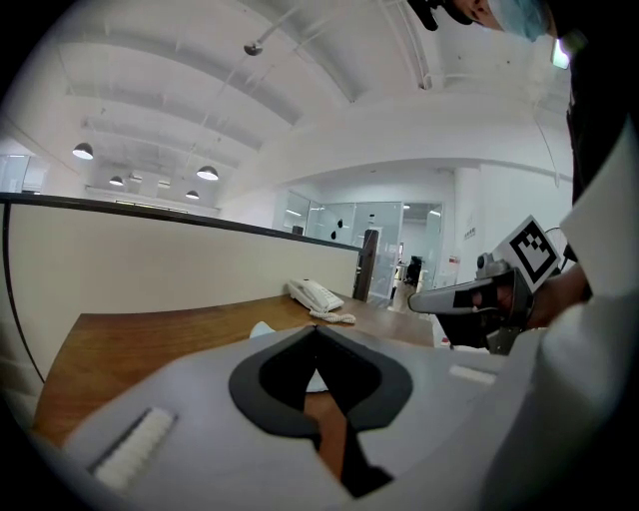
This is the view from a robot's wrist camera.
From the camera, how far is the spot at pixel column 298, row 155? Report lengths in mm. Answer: around 2803 millimeters
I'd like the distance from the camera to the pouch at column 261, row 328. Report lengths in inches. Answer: around 10.3 inches
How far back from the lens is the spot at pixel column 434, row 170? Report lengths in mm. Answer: around 2753 millimeters
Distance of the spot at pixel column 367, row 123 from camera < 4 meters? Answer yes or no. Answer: yes
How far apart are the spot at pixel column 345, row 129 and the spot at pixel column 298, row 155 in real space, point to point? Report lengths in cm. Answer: around 111.8 centimeters
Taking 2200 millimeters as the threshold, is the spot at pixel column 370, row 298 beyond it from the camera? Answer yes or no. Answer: yes
